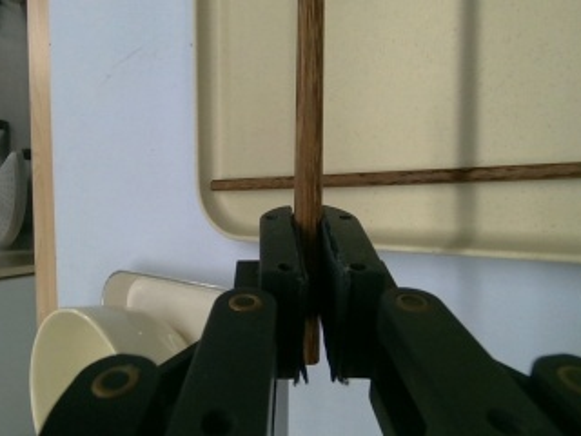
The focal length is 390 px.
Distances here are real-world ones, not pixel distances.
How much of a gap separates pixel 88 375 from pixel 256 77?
0.620 feet

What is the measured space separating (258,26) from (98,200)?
0.194 meters

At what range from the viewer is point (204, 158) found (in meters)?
0.232

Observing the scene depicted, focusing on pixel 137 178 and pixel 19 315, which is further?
pixel 19 315

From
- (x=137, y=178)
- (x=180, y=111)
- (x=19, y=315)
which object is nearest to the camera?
(x=180, y=111)

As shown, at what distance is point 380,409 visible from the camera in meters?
0.075

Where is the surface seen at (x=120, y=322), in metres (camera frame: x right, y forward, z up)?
(-0.092, 0.207, -0.057)

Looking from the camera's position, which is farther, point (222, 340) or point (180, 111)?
point (180, 111)

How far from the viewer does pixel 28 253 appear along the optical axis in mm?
1557

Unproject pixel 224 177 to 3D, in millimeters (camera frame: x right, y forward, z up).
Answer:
(-40, 231, 24)

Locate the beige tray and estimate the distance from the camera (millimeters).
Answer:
(443, 238), 165 millimeters

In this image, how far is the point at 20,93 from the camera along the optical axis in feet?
5.461

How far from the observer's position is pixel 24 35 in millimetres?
1621

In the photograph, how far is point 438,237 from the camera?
167 millimetres

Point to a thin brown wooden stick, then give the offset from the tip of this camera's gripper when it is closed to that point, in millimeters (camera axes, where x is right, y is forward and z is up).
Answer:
(309, 109), offset (1, -21, 32)

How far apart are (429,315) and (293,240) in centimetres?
3.5

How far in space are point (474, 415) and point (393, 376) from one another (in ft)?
0.074

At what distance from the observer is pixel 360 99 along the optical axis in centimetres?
18.4

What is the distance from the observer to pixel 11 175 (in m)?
1.556
